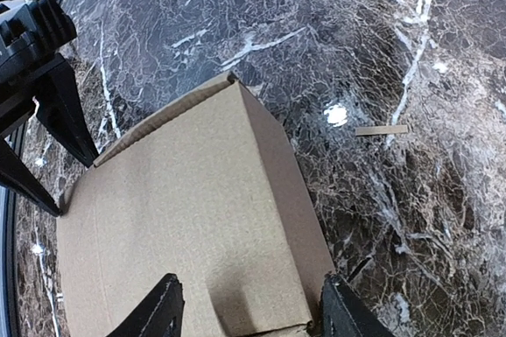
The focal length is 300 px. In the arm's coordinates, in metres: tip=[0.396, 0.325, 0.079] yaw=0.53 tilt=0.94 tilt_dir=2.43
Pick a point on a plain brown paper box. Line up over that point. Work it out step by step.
Plain brown paper box: at (196, 197)
Spot straight below the gripper: (254, 288)
Error right in the image ≈ -0.025 m
Error up in the image ≈ 0.034 m
Image right, in the arm's axes = (cos(yaw), sin(yaw)) = (cos(0.53), sin(0.53)) = (0.863, 0.506)
Image up, in the arm's axes = (-sin(yaw), cos(yaw)) = (-0.506, 0.863)
Move = error right × image right + error up × image up = -0.025 × (0.863, 0.506) + 0.034 × (-0.506, 0.863) = (-0.039, 0.017) m
Goal = tip + move = (0.396, 0.325) + (-0.039, 0.017) = (0.357, 0.342) m
Distance to move = √((-0.039)² + 0.017²) = 0.043 m
Already lined up (within 0.02 m)? 0.043 ≥ 0.02, so no
